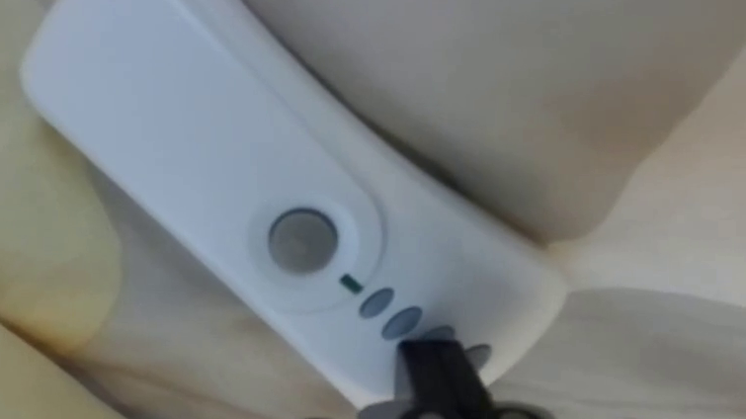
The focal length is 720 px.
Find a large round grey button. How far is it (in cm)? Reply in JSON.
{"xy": [303, 240], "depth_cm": 15.6}
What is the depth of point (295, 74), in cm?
14.6
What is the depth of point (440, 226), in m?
0.157
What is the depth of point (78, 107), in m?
0.149
